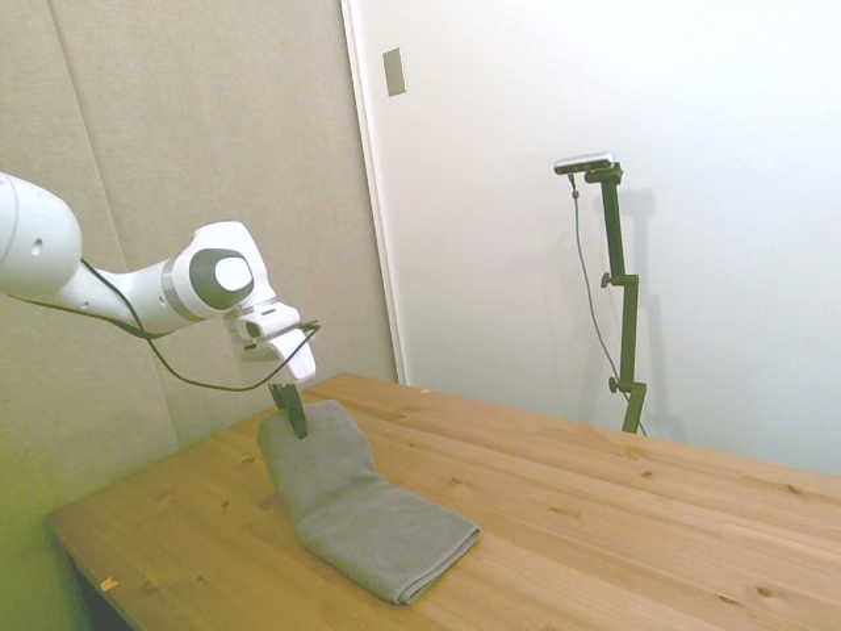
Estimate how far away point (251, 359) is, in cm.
82.1
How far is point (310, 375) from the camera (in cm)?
73.3
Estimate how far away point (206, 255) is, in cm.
66.1
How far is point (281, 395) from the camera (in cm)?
79.7
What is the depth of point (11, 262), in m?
0.453
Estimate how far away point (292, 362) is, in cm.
71.5
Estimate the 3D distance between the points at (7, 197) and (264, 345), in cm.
35.0
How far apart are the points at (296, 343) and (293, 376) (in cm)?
4.6
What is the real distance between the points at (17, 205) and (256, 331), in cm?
32.3
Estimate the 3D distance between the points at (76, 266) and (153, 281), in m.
0.083
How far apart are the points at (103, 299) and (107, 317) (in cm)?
3.5
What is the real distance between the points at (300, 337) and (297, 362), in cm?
3.6
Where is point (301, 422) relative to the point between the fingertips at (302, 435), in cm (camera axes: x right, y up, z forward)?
0.1, 2.3, -1.1
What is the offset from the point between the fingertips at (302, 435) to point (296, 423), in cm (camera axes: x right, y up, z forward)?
-0.6, 2.2, -1.8
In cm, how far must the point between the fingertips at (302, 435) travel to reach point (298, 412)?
4.3
